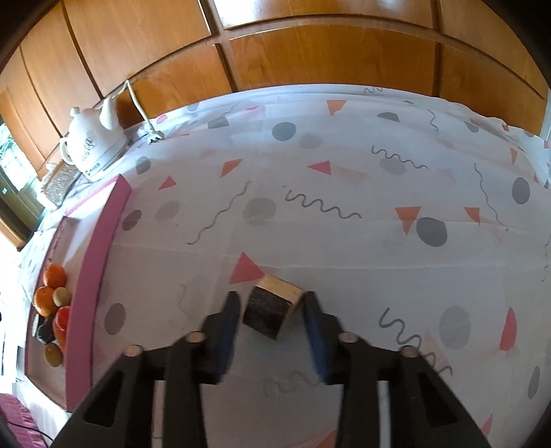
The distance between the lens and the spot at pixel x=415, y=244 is 0.133 m.
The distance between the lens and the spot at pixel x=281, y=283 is 0.113 m.
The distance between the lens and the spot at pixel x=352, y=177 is 0.184 m.
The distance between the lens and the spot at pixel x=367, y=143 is 0.209 m.
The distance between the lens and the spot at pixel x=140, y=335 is 0.132 m.
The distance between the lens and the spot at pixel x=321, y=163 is 0.204 m.
